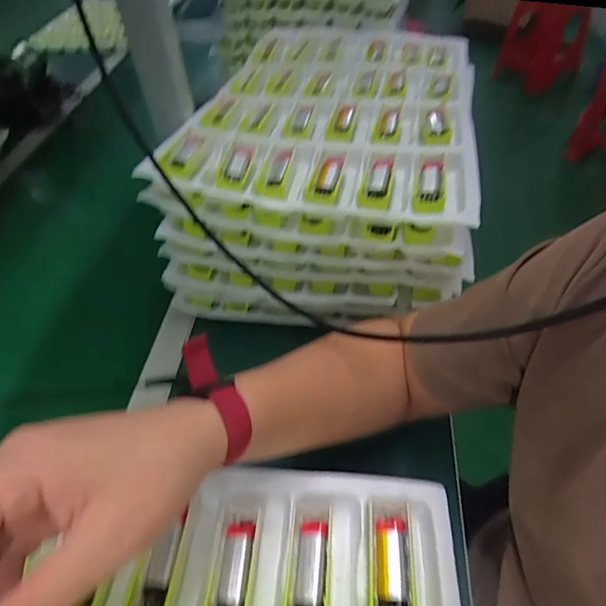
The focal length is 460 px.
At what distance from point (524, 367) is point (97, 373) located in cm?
87.8

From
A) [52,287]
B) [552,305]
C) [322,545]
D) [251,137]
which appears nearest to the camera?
[552,305]

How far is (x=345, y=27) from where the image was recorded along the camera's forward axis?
0.79 meters

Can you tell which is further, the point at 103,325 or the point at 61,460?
the point at 103,325

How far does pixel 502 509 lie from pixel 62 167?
117.0 centimetres

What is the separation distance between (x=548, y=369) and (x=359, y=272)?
0.21m

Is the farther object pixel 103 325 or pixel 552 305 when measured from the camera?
pixel 103 325

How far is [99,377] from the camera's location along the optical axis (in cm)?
96.7

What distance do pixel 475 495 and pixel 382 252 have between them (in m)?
0.33

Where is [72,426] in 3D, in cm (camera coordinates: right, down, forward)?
(-11.3, 6.0, 22.7)

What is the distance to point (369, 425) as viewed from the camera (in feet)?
1.24

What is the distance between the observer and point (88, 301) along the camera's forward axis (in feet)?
2.80

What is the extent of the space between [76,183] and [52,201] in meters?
0.08

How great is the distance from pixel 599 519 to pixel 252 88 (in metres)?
0.62

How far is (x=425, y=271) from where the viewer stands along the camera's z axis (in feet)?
1.47

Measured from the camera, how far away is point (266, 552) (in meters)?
0.33

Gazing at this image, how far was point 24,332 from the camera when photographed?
0.87 metres

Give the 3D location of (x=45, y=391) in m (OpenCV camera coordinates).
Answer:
(-0.524, 0.179, 0.943)

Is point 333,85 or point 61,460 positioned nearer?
point 61,460

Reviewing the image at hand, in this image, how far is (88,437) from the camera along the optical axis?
0.22 m

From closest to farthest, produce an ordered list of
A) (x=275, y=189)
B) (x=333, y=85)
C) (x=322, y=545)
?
1. (x=322, y=545)
2. (x=275, y=189)
3. (x=333, y=85)

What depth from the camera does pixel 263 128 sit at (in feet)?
1.75

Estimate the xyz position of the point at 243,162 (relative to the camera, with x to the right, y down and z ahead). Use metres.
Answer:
(-0.061, -0.144, 0.477)
